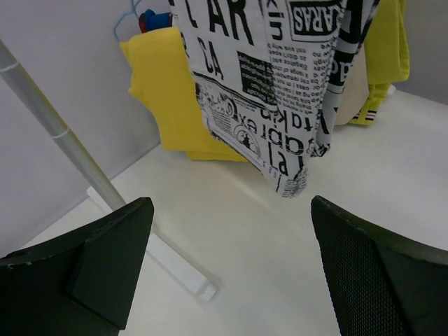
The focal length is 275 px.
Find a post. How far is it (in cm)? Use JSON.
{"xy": [56, 133], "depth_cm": 31.4}
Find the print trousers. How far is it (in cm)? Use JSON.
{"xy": [280, 91], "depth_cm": 24.2}
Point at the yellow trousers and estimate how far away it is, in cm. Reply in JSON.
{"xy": [164, 98], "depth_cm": 47.1}
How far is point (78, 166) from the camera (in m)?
0.353
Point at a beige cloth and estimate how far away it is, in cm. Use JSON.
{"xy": [354, 98], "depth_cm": 49.7}
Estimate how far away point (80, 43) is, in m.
0.483
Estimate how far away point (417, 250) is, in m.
0.076
